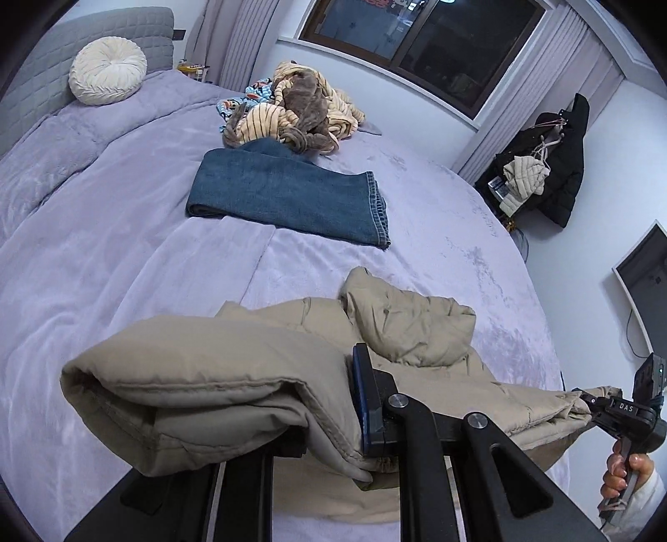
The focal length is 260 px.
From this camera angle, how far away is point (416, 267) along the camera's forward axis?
1.828 ft

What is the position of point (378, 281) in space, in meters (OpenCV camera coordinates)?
(0.072, -0.004, 0.408)

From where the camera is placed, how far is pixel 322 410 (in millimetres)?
67

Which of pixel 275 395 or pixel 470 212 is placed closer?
pixel 275 395

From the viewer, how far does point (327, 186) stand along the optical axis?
0.56m

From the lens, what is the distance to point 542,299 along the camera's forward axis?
1.29 metres

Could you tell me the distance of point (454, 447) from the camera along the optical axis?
0.207ft

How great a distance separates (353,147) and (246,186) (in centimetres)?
55.8

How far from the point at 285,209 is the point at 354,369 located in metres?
0.43

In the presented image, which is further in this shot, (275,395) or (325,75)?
(325,75)

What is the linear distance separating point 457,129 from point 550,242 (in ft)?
3.32

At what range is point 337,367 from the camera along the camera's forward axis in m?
0.10

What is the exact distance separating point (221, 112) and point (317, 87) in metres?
0.31

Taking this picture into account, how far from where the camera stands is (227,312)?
30.1 cm

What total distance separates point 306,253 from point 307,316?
0.15 m

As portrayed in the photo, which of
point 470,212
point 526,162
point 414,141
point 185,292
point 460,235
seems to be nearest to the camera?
point 185,292

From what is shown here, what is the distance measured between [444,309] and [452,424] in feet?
1.26

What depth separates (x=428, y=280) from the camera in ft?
1.78

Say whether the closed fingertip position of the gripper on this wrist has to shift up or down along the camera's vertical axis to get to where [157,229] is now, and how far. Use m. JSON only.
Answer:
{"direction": "up", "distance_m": 0.124}

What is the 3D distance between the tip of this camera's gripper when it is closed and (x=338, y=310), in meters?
0.24

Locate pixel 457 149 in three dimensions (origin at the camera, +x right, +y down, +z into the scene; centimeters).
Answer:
(87.1, -94.1, 147.4)

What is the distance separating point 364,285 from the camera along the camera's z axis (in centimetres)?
38.8

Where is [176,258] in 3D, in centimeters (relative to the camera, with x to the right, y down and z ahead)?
(-23.5, -3.8, 33.3)

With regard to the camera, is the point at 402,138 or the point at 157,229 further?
the point at 402,138

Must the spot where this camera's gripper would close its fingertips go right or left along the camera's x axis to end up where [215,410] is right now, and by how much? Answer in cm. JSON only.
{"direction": "left", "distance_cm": 3.1}

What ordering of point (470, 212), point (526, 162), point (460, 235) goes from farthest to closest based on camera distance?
point (526, 162) → point (470, 212) → point (460, 235)

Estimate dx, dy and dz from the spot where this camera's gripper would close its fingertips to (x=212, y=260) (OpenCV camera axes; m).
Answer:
(-0.184, -0.071, 0.232)
